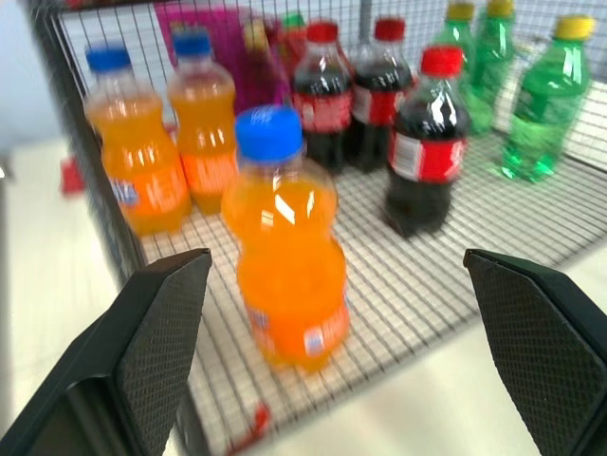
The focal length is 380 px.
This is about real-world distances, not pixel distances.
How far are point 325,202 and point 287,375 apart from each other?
0.123 m

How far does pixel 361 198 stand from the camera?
39.2 centimetres

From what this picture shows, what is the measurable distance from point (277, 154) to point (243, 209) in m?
0.030

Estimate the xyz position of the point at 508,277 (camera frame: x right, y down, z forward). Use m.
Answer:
(0.045, 0.011, 0.081)

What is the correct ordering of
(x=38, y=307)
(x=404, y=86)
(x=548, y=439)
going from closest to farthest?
(x=548, y=439), (x=38, y=307), (x=404, y=86)

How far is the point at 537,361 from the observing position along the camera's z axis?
0.235 ft

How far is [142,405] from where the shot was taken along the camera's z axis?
6.3 centimetres

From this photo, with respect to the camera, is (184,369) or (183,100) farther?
(183,100)

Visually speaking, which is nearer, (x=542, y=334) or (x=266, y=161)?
(x=542, y=334)

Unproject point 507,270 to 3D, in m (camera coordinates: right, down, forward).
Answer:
(0.045, 0.009, 0.082)

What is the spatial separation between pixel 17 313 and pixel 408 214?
324 millimetres

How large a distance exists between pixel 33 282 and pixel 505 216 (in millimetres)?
434

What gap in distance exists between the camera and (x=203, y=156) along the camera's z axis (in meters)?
0.329

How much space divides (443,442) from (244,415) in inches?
4.44

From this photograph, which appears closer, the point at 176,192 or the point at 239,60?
the point at 176,192

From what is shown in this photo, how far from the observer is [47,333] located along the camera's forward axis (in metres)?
0.273

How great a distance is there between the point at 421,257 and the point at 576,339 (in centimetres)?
26.7

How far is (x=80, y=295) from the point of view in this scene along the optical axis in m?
0.301

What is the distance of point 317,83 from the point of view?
34.5 centimetres

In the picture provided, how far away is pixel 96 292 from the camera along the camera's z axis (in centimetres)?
30.2

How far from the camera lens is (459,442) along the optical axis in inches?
8.06

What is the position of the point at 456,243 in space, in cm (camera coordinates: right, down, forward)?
(13.8, 1.3, 33.7)

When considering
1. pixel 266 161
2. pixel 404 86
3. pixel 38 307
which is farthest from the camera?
pixel 404 86
